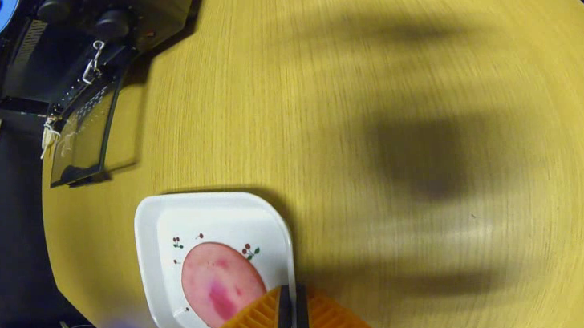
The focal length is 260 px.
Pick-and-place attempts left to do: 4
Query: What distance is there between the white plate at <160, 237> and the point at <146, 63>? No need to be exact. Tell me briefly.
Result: My estimate is 214 mm.
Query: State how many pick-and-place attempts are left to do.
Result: There are 4 pick-and-place attempts left to do.
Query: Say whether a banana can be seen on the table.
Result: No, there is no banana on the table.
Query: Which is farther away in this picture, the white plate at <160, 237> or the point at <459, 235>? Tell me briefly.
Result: The white plate at <160, 237>, it's more distant.
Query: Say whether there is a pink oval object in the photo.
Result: Yes, there is a pink oval object in the photo.
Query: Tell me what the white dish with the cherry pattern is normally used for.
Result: It is normally used for holding or serving food.
